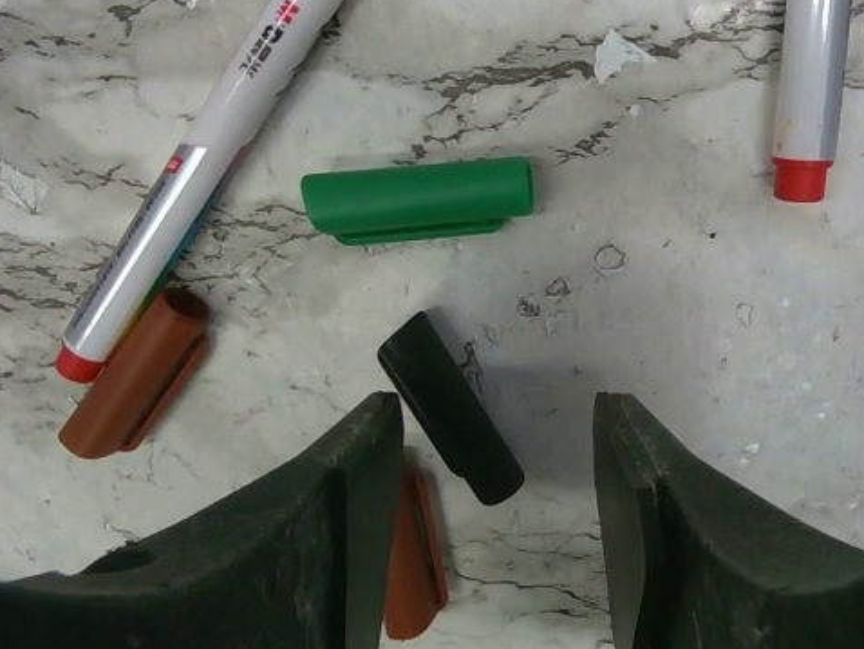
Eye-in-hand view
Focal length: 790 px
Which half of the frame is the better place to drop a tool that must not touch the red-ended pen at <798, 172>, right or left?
left

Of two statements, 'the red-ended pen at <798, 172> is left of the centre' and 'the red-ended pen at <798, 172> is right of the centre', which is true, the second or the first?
the second

